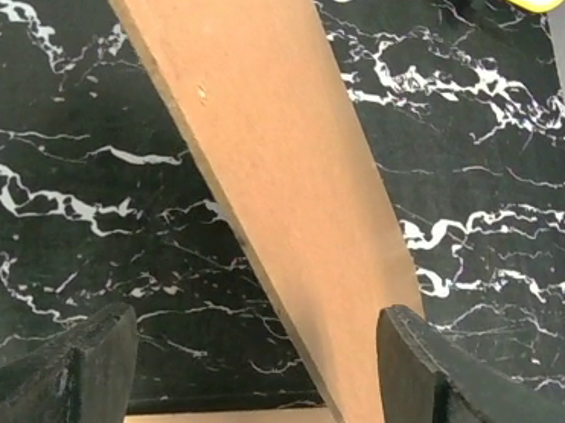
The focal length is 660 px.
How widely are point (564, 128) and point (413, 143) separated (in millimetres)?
183

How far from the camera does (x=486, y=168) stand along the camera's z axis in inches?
22.81

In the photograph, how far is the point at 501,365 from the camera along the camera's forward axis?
525mm

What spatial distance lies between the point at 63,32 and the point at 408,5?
305mm

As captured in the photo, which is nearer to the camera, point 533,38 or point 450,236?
point 450,236

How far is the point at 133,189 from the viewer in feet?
1.457

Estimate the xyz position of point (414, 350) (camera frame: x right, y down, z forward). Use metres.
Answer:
(0.022, 0.023, 0.110)

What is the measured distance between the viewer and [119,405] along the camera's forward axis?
130mm

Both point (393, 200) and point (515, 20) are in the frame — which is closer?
point (393, 200)

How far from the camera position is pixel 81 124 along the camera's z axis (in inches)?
17.44

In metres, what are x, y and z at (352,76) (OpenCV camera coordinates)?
(0.058, -0.110, 0.547)

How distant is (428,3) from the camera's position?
60.8 centimetres

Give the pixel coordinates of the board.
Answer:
(250, 96)

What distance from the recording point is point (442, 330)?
511 millimetres

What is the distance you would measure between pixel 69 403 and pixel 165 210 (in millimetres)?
353

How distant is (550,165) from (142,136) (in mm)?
380

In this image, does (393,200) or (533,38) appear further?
(533,38)

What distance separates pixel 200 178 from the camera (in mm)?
466
